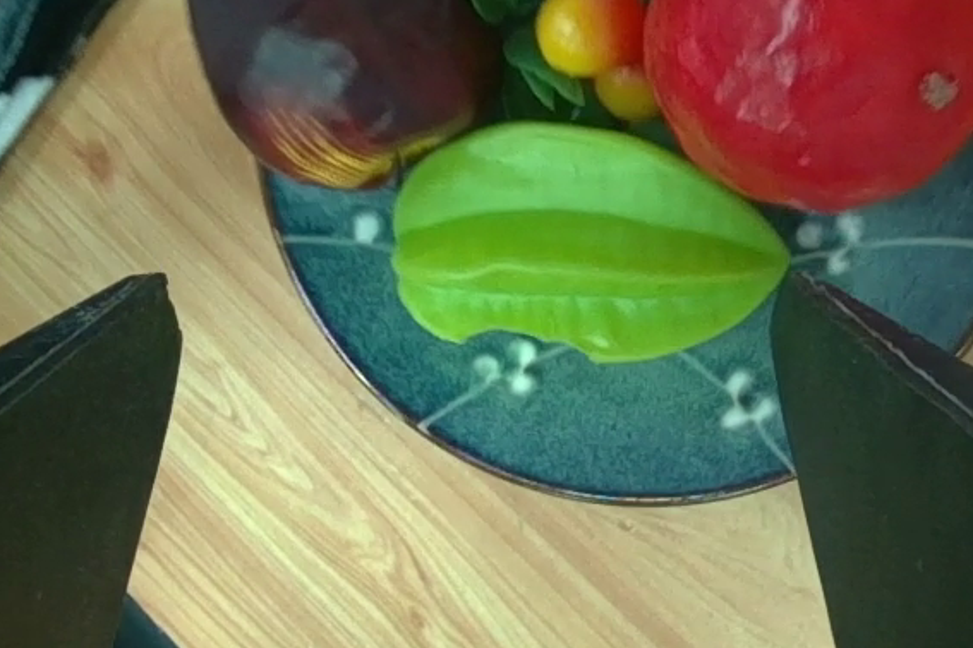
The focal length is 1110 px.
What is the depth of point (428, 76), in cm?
26.2
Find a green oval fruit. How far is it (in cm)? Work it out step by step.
Pixel: (577, 240)
Edge pixels: (393, 217), (784, 270)
Size in pixels = sqrt((784 - 393)**2 + (270 - 217)**2) = 395 px
Actual size ~ 9.9 cm
Distance from the camera = focal length * actual size / size in pixels = 1110 * 9.9 / 395 = 27.8 cm
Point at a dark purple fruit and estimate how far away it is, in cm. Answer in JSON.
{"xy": [347, 43], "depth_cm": 25.9}
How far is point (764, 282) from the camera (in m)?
0.27
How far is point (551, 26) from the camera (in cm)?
25.6
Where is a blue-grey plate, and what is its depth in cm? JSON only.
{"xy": [646, 434], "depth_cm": 29.6}
